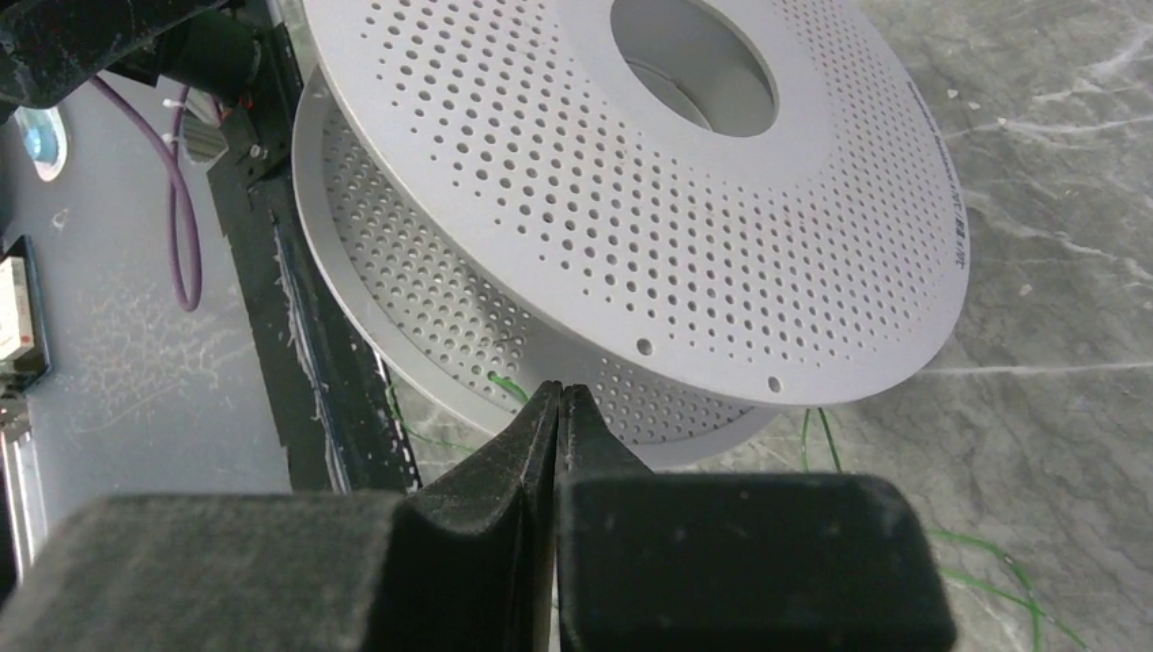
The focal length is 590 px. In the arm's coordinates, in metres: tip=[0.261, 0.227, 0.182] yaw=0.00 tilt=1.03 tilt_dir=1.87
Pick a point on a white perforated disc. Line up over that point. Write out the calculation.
White perforated disc: pixel (670, 156)
Where the gripper would land: (632, 392)
Offset right in the picture ≈ 0.028 m
Offset up in the picture ≈ 0.058 m
Picture right, in the arm's axes = (cos(yaw), sin(yaw)) = (cos(0.00), sin(0.00)) = (1.000, 0.000)
Picture up, in the arm's axes = (-sin(yaw), cos(yaw)) = (0.000, 1.000)
Move = offset right · picture right + offset up · picture up = 0.028 · (1.000, 0.000) + 0.058 · (0.000, 1.000) = (0.028, 0.058) m
New position = tip + move = (0.261, 0.227) + (0.028, 0.058) = (0.289, 0.285) m
Distance to move = √(0.028² + 0.058²) = 0.064 m
Lined up to begin with (within 0.02 m)? 0.064 ≥ 0.02, so no
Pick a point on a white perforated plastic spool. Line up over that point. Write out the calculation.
White perforated plastic spool: pixel (450, 332)
Where the gripper would land: (632, 392)
Offset right in the picture ≈ -0.052 m
Offset up in the picture ≈ 0.020 m
Picture right, in the arm's axes = (cos(yaw), sin(yaw)) = (cos(0.00), sin(0.00)) = (1.000, 0.000)
Picture up, in the arm's axes = (-sin(yaw), cos(yaw)) = (0.000, 1.000)
Move = offset right · picture right + offset up · picture up = -0.052 · (1.000, 0.000) + 0.020 · (0.000, 1.000) = (-0.052, 0.020) m
New position = tip + move = (0.261, 0.227) + (-0.052, 0.020) = (0.209, 0.247) m
Distance to move = √((-0.052)² + 0.020²) = 0.056 m
Lined up to begin with (within 0.02 m)? 0.056 ≥ 0.02, so no
